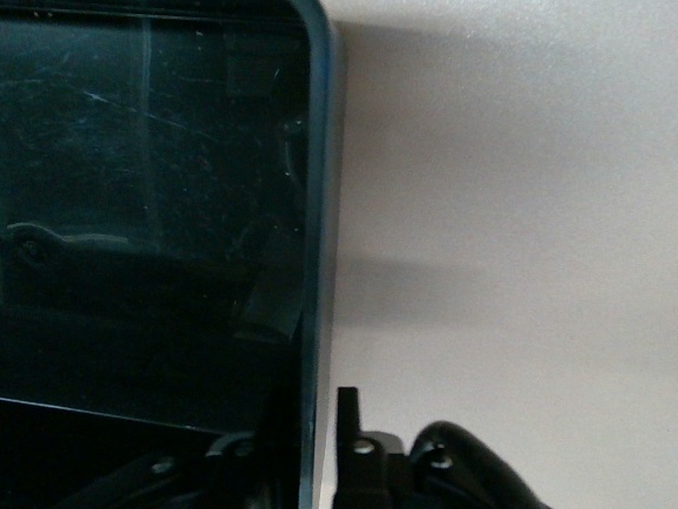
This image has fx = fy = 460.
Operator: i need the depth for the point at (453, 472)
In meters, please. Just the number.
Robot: 0.105
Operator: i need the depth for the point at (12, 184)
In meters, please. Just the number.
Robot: 0.216
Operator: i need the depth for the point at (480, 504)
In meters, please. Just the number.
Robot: 0.094
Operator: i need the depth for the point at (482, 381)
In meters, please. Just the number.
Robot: 0.233
